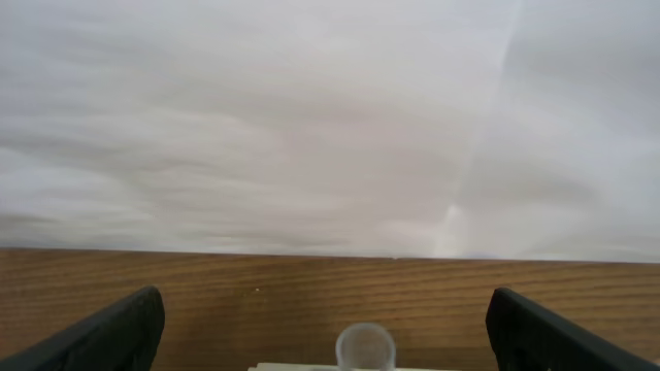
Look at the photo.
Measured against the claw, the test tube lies right.
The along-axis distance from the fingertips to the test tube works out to 0.087 metres.
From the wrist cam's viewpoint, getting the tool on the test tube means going down.
